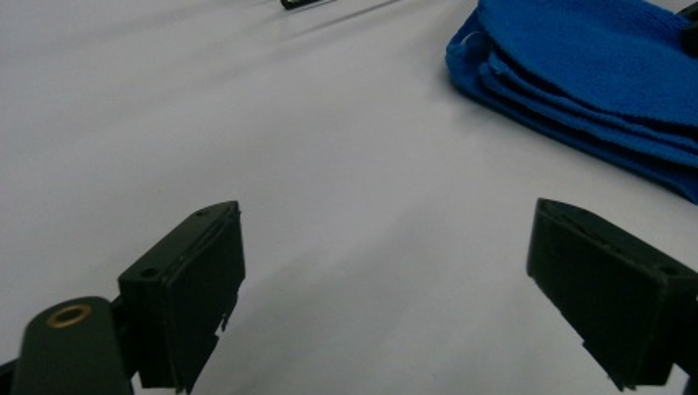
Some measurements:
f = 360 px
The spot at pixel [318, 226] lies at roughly 14cm from the camera.
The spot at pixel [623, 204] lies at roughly 17cm from the camera.
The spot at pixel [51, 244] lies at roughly 13cm from the camera.
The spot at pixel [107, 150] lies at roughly 15cm from the camera.
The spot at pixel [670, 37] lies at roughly 23cm from the camera.
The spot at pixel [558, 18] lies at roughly 23cm from the camera.
